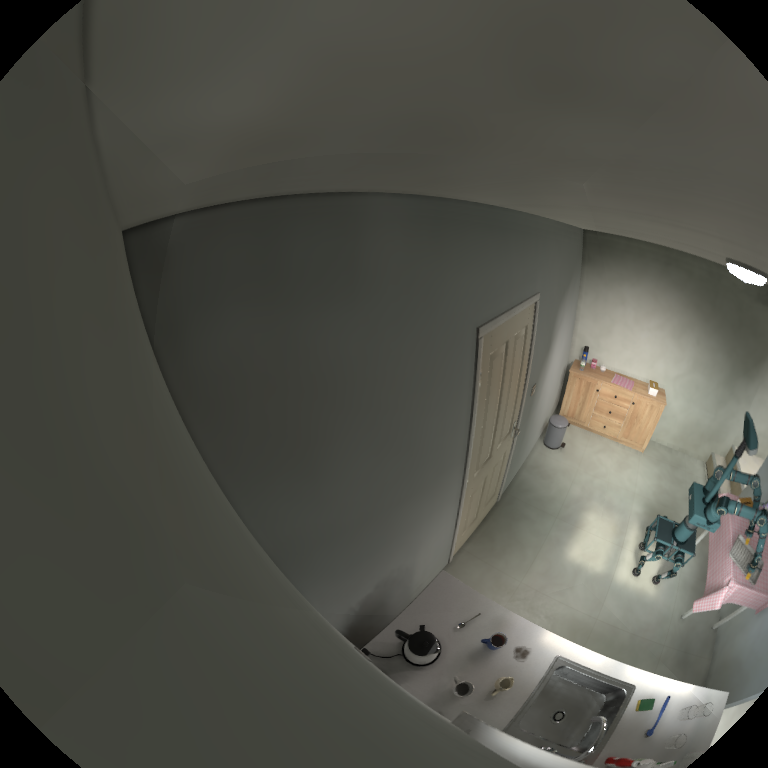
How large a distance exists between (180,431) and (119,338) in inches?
8.40

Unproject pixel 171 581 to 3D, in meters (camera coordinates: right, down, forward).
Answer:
(-0.036, 0.033, 0.032)

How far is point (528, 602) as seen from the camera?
1.702m

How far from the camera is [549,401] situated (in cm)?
317.2

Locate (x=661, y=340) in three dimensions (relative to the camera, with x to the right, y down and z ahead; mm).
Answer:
(3403, -533, 2446)

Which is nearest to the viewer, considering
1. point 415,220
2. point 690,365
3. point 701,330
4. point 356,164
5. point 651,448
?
point 356,164

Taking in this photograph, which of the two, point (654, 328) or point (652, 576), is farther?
point (654, 328)

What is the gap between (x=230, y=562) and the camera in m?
0.099

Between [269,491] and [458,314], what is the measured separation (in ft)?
2.722

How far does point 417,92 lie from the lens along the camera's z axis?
0.386 feet

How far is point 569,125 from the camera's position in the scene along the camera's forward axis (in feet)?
0.433

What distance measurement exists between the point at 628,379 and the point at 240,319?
4.173m

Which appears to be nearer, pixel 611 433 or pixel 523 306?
pixel 523 306

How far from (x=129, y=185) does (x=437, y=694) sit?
66.43 inches

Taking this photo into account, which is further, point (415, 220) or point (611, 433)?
point (611, 433)

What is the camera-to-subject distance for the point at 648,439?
8.674 ft

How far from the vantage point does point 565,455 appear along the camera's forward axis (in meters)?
3.044

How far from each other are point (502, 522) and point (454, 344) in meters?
2.203

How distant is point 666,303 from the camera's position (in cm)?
224.0

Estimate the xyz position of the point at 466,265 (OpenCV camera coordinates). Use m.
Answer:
(0.293, -0.420, 0.960)

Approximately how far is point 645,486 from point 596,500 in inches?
31.51

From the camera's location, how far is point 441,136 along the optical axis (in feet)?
0.680

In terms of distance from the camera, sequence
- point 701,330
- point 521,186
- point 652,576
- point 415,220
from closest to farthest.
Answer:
point 521,186 < point 415,220 < point 652,576 < point 701,330
